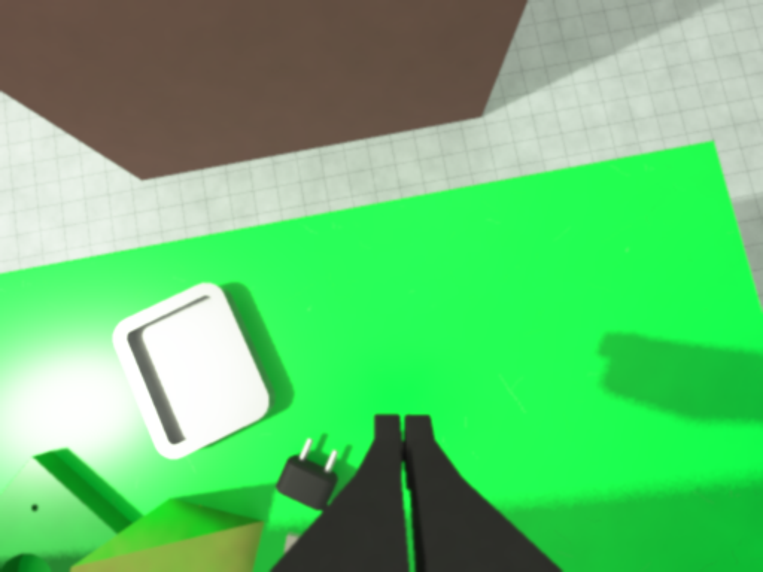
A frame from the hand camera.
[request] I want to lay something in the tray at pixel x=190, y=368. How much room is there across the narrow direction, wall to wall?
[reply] 6.6 cm.
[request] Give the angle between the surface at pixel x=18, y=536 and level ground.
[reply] 0°.
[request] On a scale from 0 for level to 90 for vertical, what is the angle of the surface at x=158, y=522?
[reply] 90°.
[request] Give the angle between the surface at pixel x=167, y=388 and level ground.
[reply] 0°.
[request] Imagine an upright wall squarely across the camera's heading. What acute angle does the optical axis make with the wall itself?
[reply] 7°.
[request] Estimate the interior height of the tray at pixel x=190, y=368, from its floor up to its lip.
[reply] 1.0 cm.
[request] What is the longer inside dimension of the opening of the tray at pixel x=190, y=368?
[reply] 8.5 cm.
